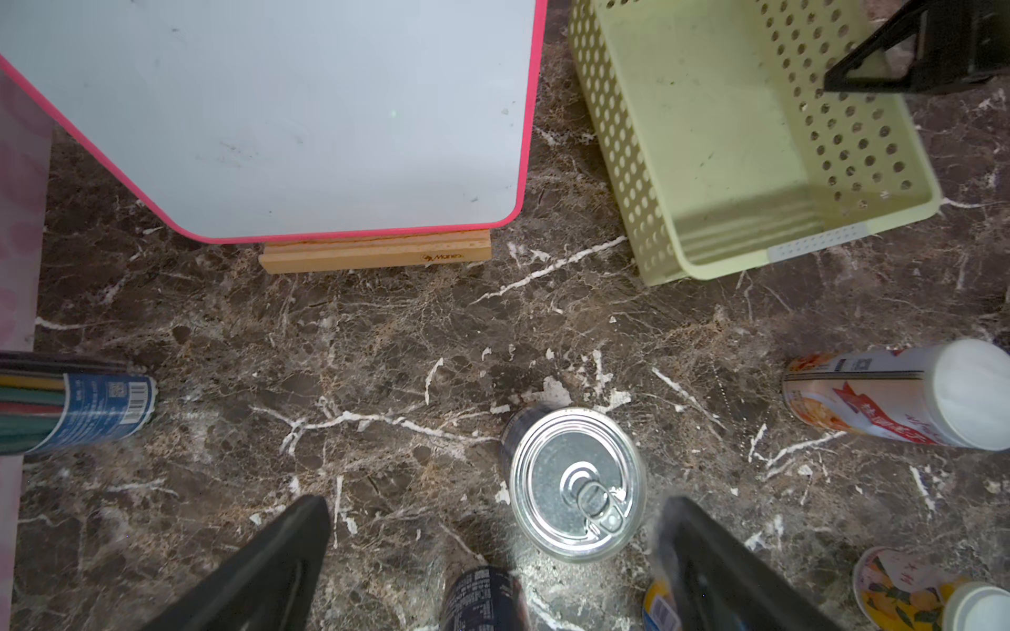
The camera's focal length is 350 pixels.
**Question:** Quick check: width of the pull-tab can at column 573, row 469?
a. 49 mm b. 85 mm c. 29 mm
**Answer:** b

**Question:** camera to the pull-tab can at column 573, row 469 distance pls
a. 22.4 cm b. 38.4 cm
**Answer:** a

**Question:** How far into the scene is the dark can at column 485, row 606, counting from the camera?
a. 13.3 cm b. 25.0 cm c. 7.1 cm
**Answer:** b

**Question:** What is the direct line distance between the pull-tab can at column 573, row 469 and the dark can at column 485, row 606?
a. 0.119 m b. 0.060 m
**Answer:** a

